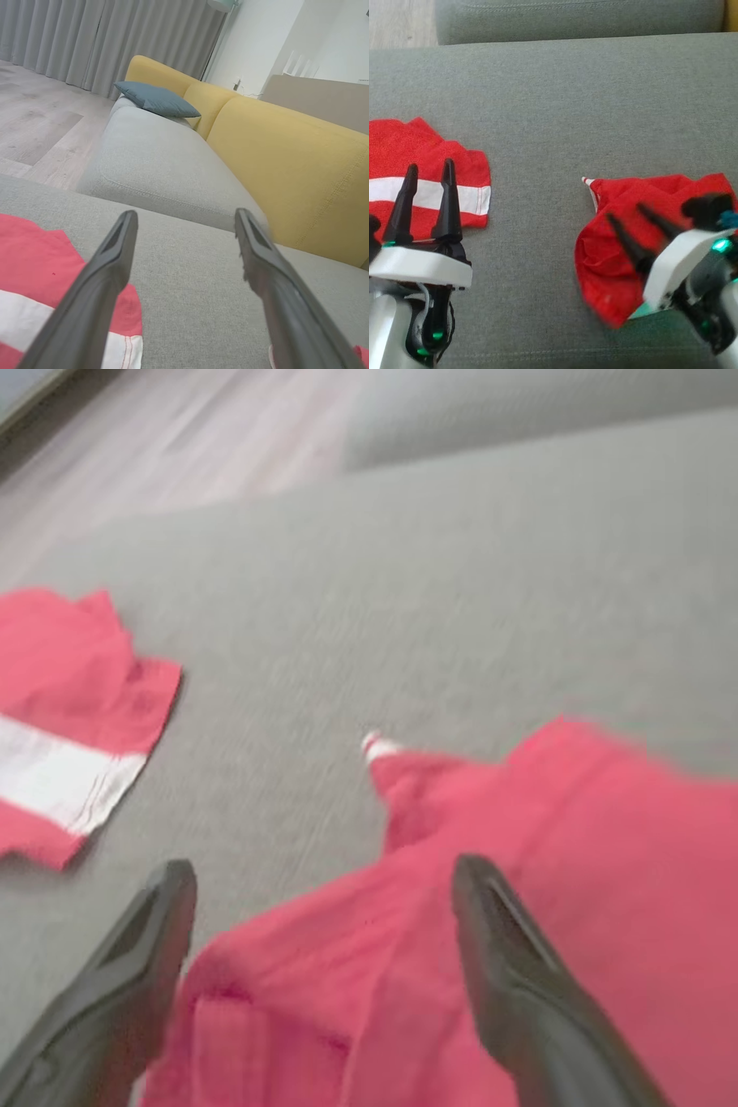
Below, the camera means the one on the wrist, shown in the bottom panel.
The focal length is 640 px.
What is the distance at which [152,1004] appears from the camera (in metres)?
0.079

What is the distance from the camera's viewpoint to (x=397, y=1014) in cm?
12.0

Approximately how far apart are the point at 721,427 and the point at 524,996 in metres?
0.329

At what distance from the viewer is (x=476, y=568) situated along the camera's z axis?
0.296m

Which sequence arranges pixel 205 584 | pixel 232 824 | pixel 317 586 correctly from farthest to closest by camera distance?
pixel 205 584
pixel 317 586
pixel 232 824

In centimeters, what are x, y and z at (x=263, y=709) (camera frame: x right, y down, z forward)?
(-4.6, -1.2, 27.5)

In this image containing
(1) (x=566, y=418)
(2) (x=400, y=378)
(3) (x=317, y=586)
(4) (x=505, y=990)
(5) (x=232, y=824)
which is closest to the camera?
(4) (x=505, y=990)

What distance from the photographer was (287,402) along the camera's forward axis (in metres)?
1.738

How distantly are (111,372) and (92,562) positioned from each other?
279.8 centimetres

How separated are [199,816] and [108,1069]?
182mm

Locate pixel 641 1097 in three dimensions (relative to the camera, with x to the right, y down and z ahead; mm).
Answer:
(28, 37, 64)

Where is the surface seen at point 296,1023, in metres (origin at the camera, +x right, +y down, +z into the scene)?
(-0.016, 0.063, 0.135)

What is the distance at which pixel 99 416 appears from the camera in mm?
2341

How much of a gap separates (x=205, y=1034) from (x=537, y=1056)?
90 millimetres

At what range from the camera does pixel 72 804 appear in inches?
10.67

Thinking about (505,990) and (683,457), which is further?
(683,457)

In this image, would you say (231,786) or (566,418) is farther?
(566,418)

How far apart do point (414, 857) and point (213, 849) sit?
4.49 inches

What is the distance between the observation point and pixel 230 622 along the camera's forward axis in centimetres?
33.4

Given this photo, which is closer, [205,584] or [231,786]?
[231,786]

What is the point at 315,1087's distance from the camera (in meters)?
0.132

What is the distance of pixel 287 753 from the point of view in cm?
25.2

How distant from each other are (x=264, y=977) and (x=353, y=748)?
0.388ft
